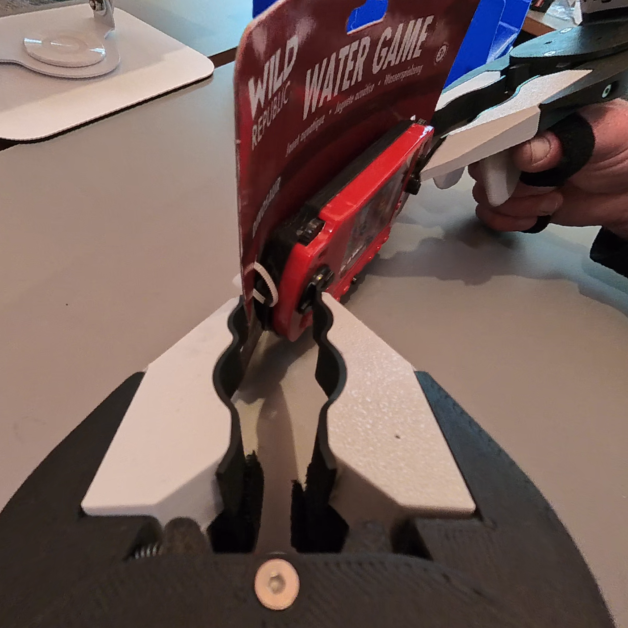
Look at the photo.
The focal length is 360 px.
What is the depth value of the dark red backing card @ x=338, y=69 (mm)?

about 128 millimeters

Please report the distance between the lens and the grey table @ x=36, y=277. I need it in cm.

about 18.3 centimeters

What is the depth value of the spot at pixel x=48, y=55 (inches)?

about 11.2 inches

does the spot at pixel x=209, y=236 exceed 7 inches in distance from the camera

yes

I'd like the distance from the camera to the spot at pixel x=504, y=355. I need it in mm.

about 246 millimeters

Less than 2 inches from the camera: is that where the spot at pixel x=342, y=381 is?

no

